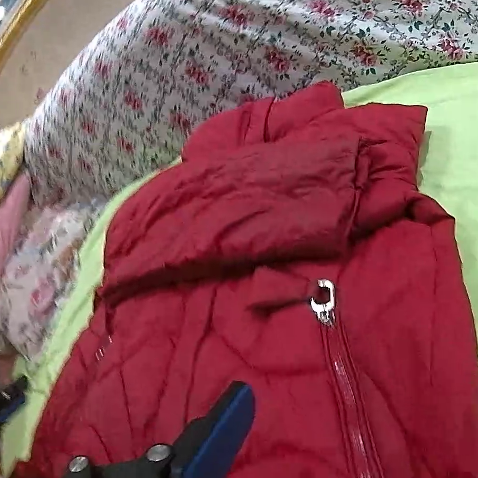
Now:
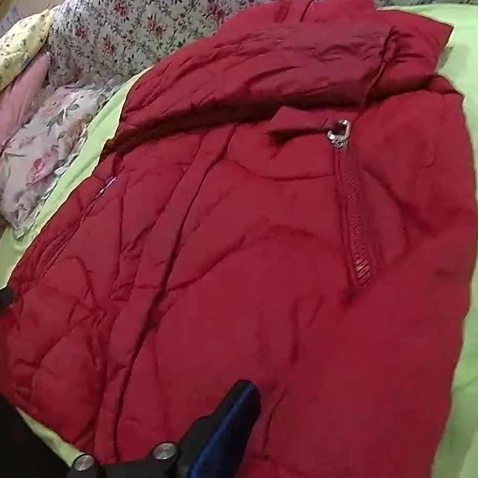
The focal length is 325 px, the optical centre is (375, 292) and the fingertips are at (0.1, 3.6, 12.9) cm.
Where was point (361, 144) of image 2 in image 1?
[349, 313]
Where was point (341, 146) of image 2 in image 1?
[327, 321]
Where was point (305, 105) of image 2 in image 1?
[283, 259]
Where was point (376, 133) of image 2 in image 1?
[363, 293]
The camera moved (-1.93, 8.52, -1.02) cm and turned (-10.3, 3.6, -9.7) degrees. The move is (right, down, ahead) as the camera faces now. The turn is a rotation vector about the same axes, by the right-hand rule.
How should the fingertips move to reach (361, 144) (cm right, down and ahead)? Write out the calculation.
Same point in image 1: (349, 313)
Lens distortion: too large to triangulate
Estimated depth ≈ 21.3 cm
Right of the camera ≈ -1.0 cm
Down from the camera ≈ -10.6 cm
From the fingertips = (right, down, depth) - fingertips = (-1.0, -10.6, 21.3) - (0.1, 3.6, 12.9) = (-1.1, -14.2, 8.4) cm
Between the fingers? no
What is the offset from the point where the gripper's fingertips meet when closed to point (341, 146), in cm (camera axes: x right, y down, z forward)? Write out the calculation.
Same point in image 1: (327, 321)
Lens distortion: too large to triangulate
Estimated depth ≈ 22.0 cm
Right of the camera ≈ -2.5 cm
Down from the camera ≈ -10.7 cm
From the fingertips = (right, down, depth) - fingertips = (-2.5, -10.7, 22.0) - (0.1, 3.6, 12.9) = (-2.6, -14.3, 9.1) cm
Between the fingers? no
